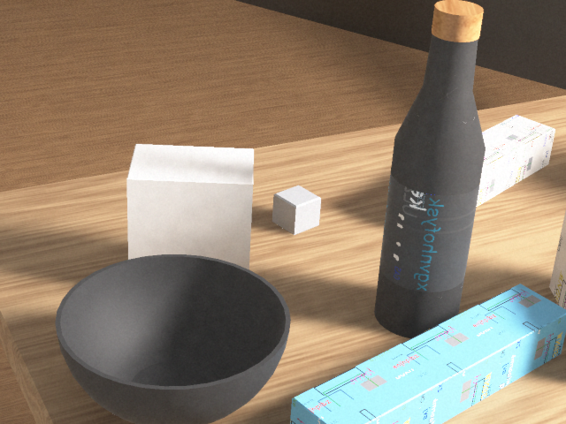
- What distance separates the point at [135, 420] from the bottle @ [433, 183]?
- Around 23.9 cm
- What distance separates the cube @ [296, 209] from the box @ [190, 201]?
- Around 13.4 cm
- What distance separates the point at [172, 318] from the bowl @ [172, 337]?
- Around 1.3 cm
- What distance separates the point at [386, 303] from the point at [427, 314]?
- Around 3.0 cm
